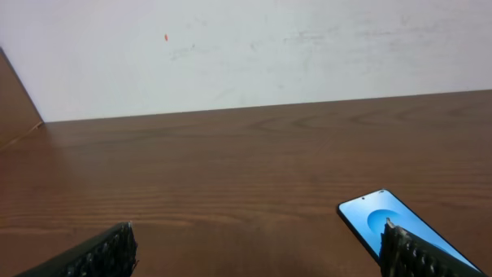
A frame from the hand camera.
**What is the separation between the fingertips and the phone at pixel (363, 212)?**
I'd put it at 0.240 metres.

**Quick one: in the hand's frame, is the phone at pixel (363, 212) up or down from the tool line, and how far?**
It's 0.127 metres down.

